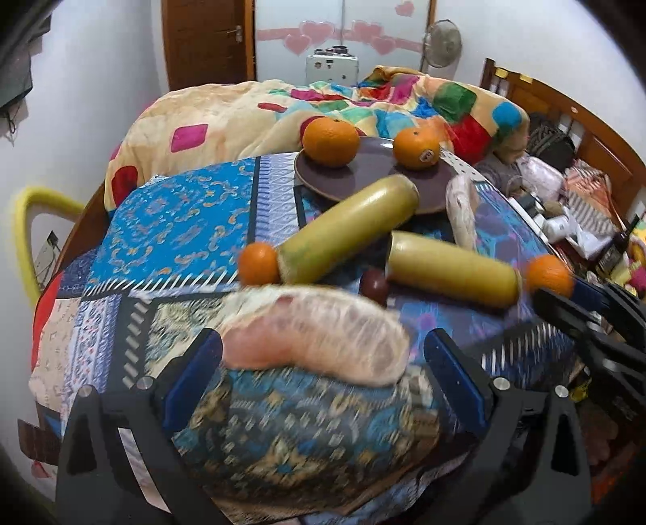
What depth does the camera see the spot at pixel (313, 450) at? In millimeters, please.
About 99 millimeters.

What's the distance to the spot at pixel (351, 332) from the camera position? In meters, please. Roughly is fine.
Roughly 0.13 meters.

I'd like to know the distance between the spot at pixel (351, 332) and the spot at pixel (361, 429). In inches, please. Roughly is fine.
Roughly 2 inches in a straight line.

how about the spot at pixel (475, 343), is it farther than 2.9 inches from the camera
yes

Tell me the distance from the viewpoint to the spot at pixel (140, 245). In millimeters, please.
Its depth is about 202 millimeters.

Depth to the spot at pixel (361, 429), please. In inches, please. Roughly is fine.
4 inches or so.

